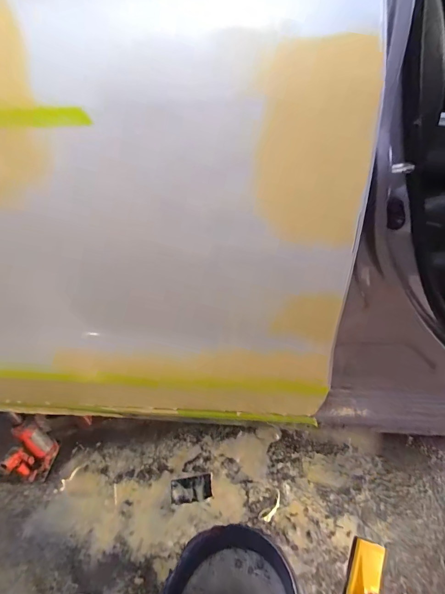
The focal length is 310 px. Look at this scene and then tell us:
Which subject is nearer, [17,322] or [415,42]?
[415,42]

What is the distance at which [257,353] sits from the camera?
60.7 centimetres

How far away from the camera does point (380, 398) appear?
616 mm

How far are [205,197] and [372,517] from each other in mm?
866

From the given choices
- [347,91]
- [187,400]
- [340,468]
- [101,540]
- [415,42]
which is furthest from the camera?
[340,468]

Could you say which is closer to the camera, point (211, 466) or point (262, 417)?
point (262, 417)

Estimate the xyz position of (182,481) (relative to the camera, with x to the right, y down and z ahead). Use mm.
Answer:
(-116, 533, 894)

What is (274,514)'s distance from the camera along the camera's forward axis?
2.650 ft

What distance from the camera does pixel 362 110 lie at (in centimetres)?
30.7

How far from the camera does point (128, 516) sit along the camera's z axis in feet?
2.750

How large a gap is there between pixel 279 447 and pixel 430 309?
0.625 m

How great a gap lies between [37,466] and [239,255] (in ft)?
3.081

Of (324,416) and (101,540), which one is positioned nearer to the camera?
(324,416)

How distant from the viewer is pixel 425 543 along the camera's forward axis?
73.0 cm

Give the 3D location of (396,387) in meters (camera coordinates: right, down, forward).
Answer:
(0.343, 0.179, 0.609)

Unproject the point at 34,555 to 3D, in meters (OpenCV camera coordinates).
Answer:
(-0.479, 0.657, 0.785)

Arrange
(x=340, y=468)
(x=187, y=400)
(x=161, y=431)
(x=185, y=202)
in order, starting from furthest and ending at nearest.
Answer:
1. (x=161, y=431)
2. (x=340, y=468)
3. (x=187, y=400)
4. (x=185, y=202)

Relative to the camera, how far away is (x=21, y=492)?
928 mm

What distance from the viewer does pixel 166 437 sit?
3.322ft

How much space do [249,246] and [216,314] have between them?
6.07 inches

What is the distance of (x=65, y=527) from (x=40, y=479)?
7.60 inches

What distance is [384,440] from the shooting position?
0.939 meters

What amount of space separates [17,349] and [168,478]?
585 mm
